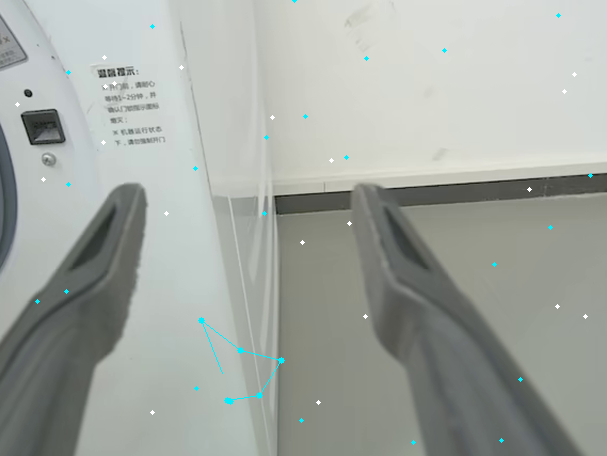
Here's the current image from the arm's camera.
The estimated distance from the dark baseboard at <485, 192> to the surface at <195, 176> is 838 millimeters.
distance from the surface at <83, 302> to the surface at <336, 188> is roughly 961 millimeters
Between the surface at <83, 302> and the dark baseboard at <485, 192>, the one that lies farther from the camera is the dark baseboard at <485, 192>.
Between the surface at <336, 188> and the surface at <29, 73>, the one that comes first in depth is the surface at <29, 73>.
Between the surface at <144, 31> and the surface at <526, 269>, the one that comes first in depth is the surface at <144, 31>.
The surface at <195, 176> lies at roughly 304 millimeters from the camera.
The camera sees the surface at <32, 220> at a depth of 345 millimeters.
